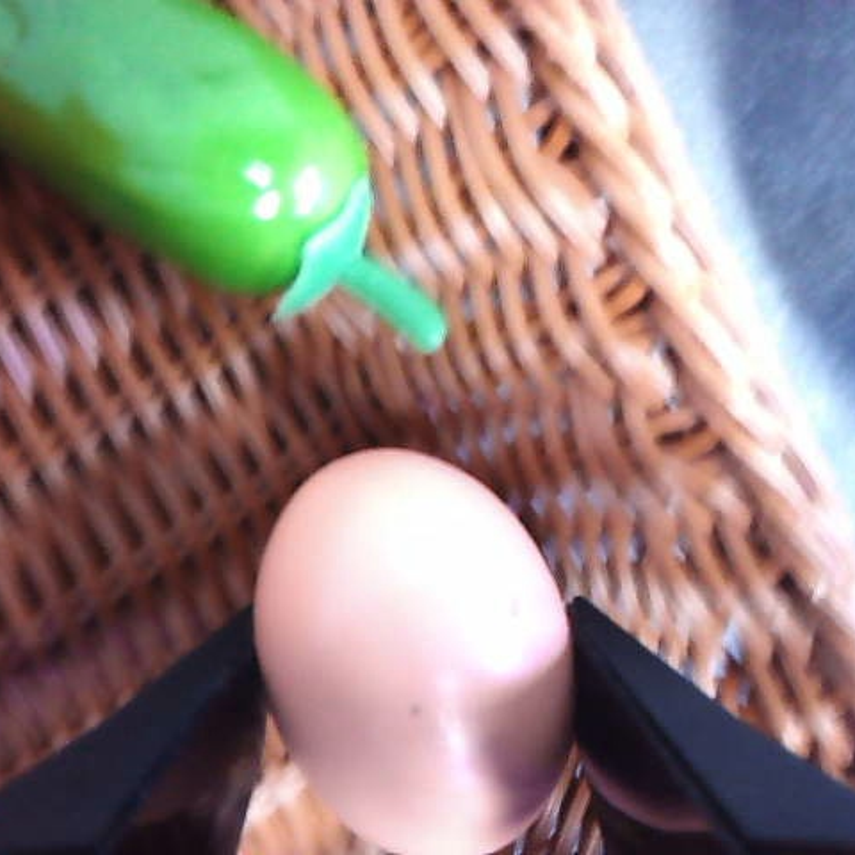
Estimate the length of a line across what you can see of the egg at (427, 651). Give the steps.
Physical span ≈ 4.0 cm
Edge pixels: (259, 651), (569, 651)
Span in the image = 569 - 259 = 310 px
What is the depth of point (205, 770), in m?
0.092
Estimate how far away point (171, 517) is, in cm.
13.0
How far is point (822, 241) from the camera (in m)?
0.192
